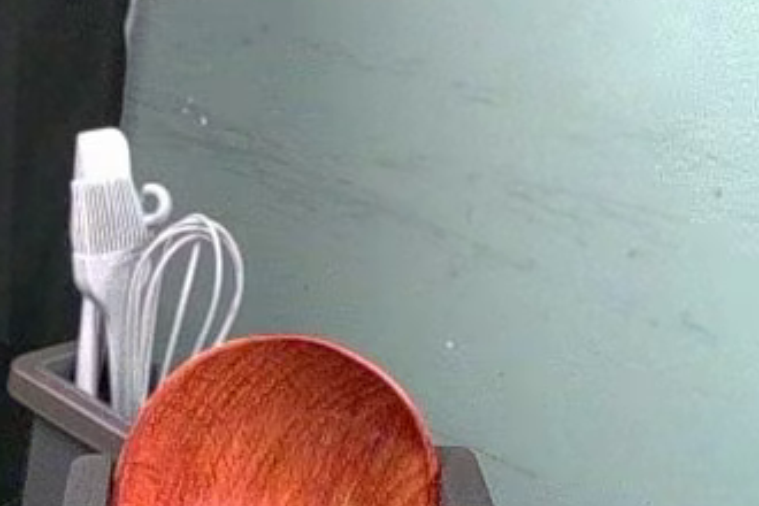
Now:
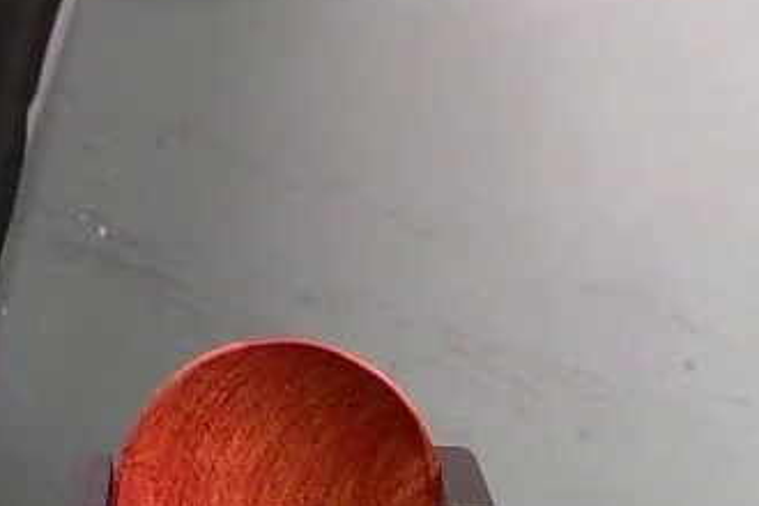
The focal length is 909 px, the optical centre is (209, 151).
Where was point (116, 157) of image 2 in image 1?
[207, 55]
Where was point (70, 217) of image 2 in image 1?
[172, 110]
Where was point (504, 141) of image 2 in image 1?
[553, 15]
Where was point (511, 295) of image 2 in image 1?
[565, 146]
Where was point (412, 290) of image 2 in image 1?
[480, 149]
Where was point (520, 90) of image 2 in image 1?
out of view
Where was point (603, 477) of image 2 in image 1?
[649, 286]
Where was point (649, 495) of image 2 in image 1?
[687, 298]
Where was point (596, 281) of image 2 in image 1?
[637, 129]
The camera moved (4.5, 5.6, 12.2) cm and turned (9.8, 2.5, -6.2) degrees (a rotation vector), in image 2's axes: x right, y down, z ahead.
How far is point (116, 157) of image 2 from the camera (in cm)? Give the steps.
Same point in image 1: (207, 55)
Lens distortion: small
Without the rotation = (207, 55) rotated by (-9.8, -2.5, 6.2) degrees = (169, 209)
Parallax in x = 169 − 116 = 53 px
Pixels from centre = 169 − 209 = -40 px
Depth = (focal length × move right − pixels from centre × move ahead) / parallax = (909 × 4.5 − (-40) × 12.2) / 53 = (4090.5 − (-488)) / 53 = 4578.5 / 53 = 86.4 cm
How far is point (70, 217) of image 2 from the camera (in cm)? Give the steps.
Same point in image 1: (172, 110)
Lens distortion: small
Without the rotation = (172, 110) rotated by (-9.8, -2.5, 6.2) degrees = (128, 260)
Parallax in x = 128 − 70 = 58 px
Pixels from centre = 128 − 209 = -81 px
Depth = (focal length × move right − pixels from centre × move ahead) / parallax = (909 × 4.5 − (-81) × 12.2) / 58 = (4090.5 − (-988.2)) / 58 = 5078.7 / 58 = 87.6 cm
